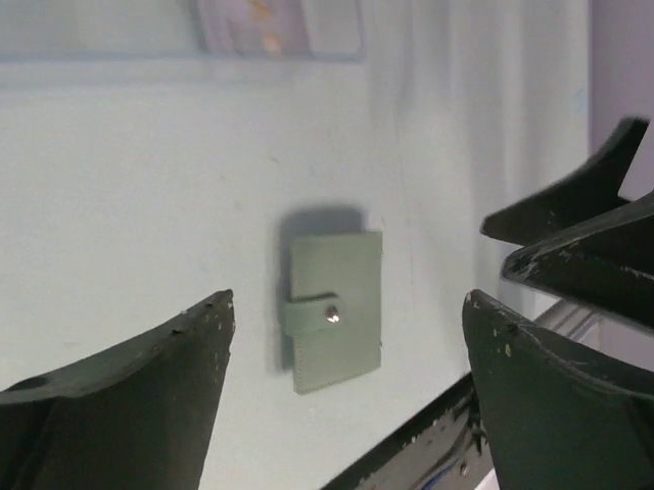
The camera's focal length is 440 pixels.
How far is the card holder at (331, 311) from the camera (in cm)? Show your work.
Real span ≈ 10.3 cm
Opposite edges: (331, 384), (332, 235)
Apparent span = √((332 - 331)² + (384 - 235)²) = 149 px
Depth = focal length · real span / apparent span = 440 · 10.3 / 149 = 30.4 cm
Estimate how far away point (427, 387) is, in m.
0.409
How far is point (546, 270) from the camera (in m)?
0.218
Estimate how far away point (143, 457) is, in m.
0.086
